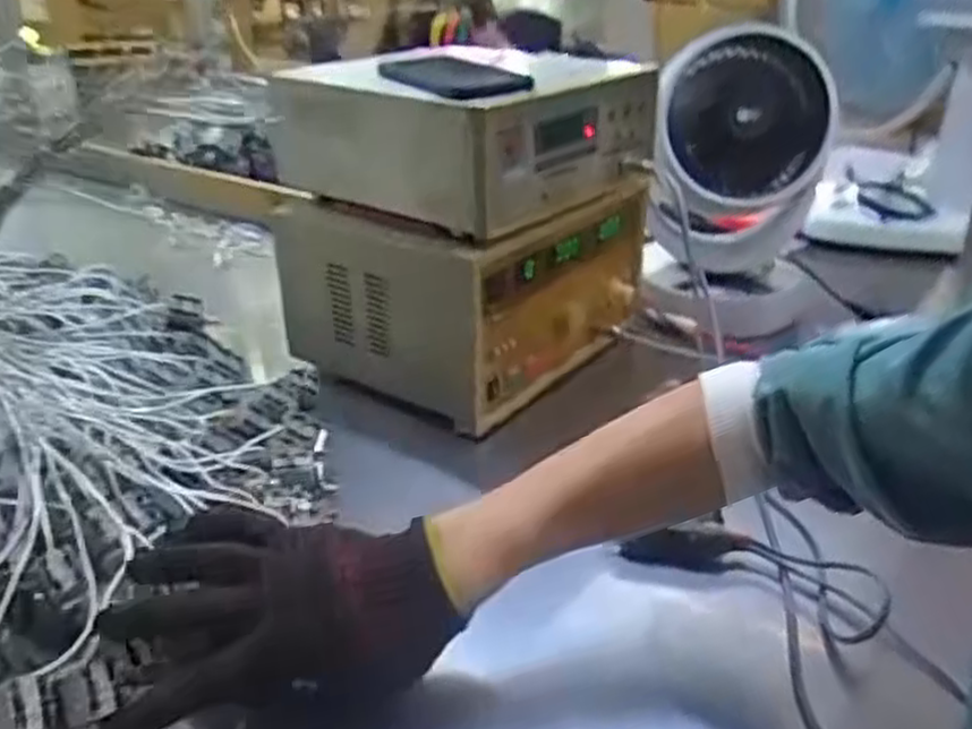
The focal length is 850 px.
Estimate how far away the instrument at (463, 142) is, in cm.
84.3
